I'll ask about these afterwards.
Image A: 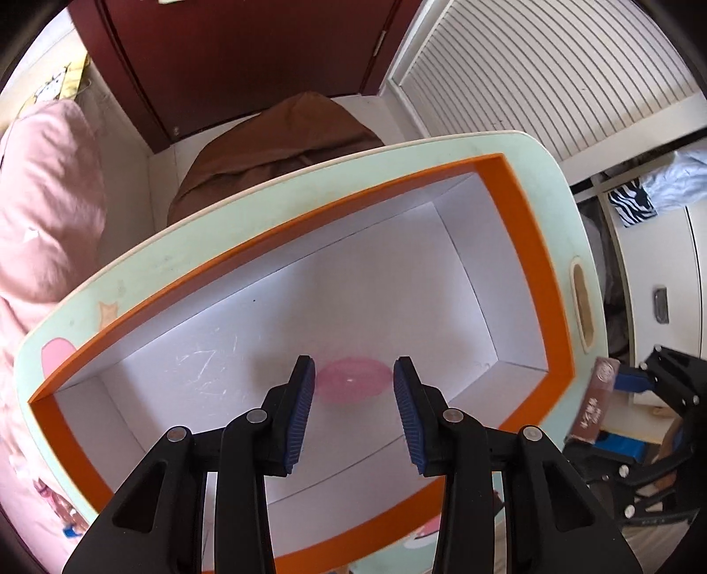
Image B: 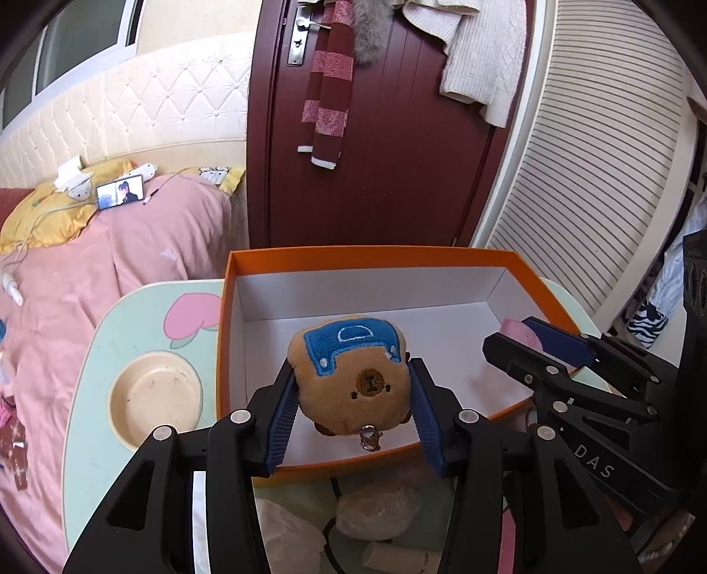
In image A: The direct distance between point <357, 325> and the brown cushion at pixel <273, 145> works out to 50 cm.
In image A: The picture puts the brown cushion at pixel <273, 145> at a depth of 48 cm.
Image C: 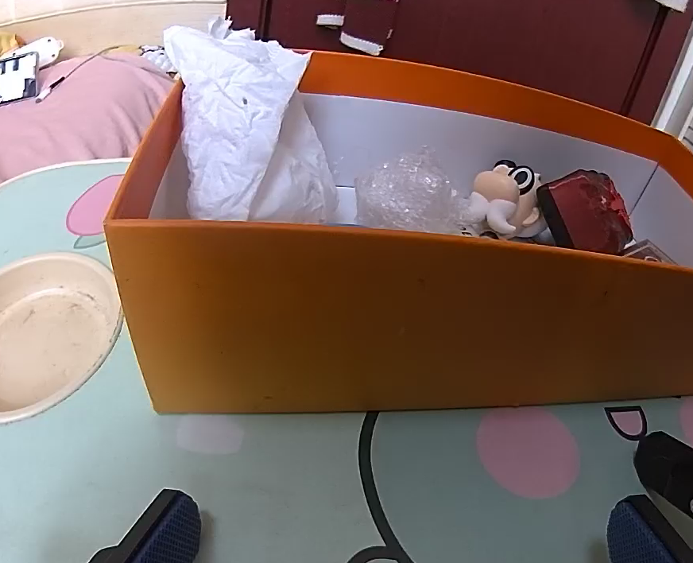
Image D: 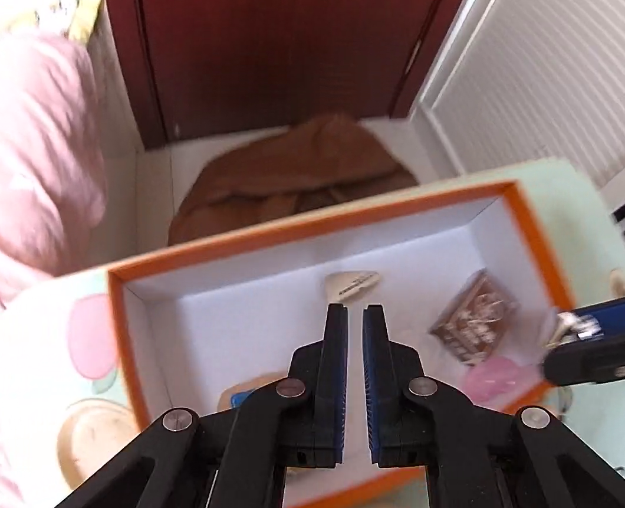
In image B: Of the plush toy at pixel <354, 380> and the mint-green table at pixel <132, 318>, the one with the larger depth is the mint-green table.
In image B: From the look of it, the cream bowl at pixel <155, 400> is 15 cm from the camera.
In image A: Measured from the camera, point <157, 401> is 11 cm away.
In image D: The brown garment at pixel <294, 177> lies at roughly 67 cm from the camera.
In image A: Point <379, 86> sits 73 cm from the camera.
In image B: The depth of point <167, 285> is 21 cm.
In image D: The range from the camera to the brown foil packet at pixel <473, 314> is 21 cm.
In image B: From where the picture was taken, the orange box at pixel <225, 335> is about 12 cm away.
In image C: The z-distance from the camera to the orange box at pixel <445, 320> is 11 cm.
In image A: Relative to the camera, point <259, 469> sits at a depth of 6 cm.
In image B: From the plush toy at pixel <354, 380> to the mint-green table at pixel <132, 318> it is 20 cm.
